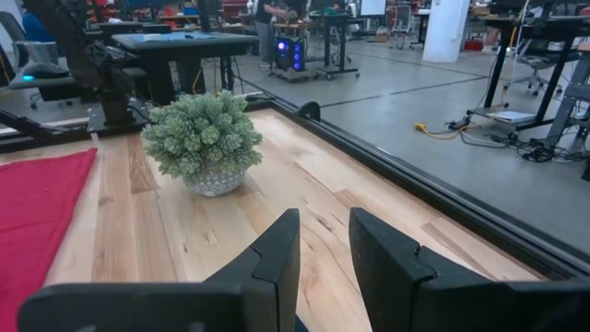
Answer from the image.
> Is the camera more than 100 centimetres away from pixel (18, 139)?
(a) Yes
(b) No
(b)
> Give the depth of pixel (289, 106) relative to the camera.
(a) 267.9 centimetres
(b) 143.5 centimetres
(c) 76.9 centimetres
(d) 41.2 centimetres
(c)
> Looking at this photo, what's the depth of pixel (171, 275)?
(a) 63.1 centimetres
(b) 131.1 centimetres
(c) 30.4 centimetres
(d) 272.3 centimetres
(c)
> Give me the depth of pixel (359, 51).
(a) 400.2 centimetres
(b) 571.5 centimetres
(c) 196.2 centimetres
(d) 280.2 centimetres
(b)
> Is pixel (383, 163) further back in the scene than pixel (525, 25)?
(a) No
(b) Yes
(a)
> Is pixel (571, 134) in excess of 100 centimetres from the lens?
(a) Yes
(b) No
(a)
